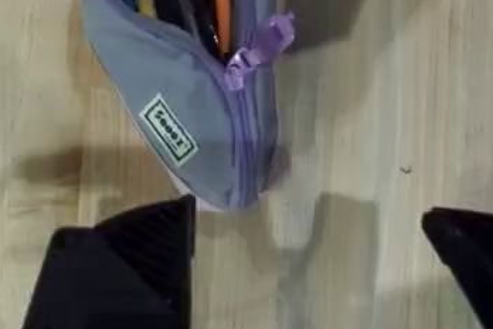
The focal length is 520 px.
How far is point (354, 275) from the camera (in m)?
0.354
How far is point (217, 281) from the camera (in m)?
0.347
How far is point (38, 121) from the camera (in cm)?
34.3
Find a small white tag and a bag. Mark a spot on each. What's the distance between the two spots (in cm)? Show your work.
Small white tag: pixel (177, 141), depth ~ 29.7 cm
Bag: pixel (199, 102), depth ~ 27.5 cm
Offset in the image plane ~ 2.3 cm
Depth offset = 29.7 - 27.5 = 2.2 cm
Straight-line distance = sqrt(offset in the image plane**2 + depth offset**2) = sqrt(2.3**2 + 2.2**2) = 3.2 cm
